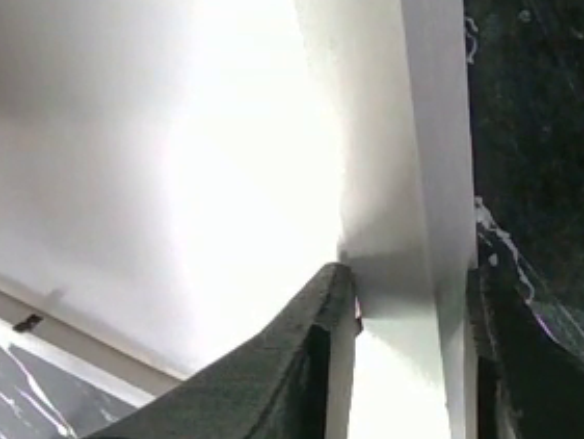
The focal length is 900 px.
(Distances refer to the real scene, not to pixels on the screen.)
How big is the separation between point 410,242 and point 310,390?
1.88 inches

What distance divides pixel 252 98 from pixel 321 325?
50 mm

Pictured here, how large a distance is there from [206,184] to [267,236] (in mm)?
15

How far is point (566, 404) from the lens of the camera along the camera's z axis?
0.271 feet

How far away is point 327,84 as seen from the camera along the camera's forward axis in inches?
5.10

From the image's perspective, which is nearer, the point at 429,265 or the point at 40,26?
the point at 429,265

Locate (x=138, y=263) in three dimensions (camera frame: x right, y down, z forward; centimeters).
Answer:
(-3.4, 1.0, 21.9)

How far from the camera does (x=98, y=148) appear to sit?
0.192m

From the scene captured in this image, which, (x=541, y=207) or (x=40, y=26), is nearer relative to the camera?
(x=541, y=207)

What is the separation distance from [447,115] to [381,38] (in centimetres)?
1.6

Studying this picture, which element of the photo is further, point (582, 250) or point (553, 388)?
point (582, 250)

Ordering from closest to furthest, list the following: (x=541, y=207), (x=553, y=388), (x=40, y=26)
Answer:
(x=553, y=388) → (x=541, y=207) → (x=40, y=26)

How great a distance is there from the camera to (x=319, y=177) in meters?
0.150

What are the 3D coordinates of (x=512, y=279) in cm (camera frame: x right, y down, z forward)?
(3.7, 1.0, 14.6)

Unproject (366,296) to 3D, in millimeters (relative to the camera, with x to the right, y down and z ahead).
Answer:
(14, 14, 162)

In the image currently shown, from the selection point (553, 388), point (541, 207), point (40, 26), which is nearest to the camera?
point (553, 388)

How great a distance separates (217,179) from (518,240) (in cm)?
6.0

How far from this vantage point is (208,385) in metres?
0.096

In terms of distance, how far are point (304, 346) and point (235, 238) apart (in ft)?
0.258

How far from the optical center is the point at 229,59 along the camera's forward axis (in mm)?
146

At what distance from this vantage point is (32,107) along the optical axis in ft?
0.649

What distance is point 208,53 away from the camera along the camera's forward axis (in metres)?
0.148

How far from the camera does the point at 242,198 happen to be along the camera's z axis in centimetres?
17.1
